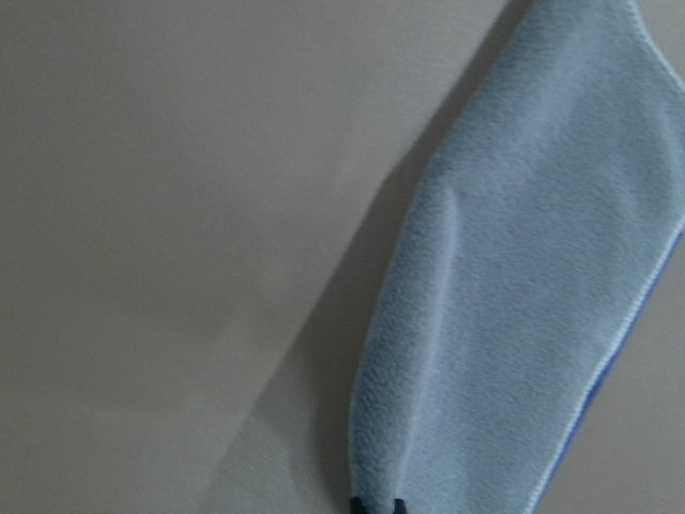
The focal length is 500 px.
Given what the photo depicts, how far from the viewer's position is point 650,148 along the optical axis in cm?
21.1

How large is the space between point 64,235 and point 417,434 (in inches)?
5.40

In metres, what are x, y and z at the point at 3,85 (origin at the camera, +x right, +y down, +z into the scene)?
(-0.098, -0.050, 0.143)

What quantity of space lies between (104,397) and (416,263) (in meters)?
0.114

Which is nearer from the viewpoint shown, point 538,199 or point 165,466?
point 165,466

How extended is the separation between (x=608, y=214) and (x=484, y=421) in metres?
0.100

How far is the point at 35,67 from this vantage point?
0.145m

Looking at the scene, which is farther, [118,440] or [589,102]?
[589,102]

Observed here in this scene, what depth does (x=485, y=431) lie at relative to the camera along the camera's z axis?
196mm

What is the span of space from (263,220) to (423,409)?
0.090 m

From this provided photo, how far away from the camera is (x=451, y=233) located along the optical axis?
18.6 centimetres

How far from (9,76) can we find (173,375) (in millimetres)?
102

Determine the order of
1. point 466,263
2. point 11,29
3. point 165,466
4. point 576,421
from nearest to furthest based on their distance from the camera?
point 11,29 → point 165,466 → point 466,263 → point 576,421

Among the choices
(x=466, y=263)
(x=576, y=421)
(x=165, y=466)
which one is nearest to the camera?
(x=165, y=466)

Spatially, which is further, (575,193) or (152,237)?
(575,193)

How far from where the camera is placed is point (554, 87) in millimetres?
196

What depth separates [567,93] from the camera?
7.81 inches

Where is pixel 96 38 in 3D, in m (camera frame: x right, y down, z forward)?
(-0.074, -0.067, 0.150)

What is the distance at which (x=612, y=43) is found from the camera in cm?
20.4

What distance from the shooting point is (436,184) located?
0.184 m

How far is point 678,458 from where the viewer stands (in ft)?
0.765

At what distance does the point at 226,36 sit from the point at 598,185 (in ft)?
0.513

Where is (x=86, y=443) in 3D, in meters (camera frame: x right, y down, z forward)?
(-0.081, 0.059, 0.157)
